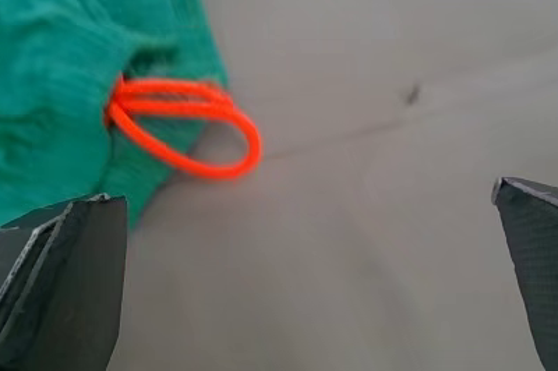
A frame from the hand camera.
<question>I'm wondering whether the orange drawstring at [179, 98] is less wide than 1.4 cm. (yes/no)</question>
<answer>No.</answer>
